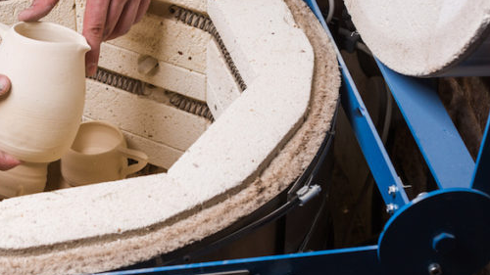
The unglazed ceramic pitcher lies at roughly 1.53 m from the camera.
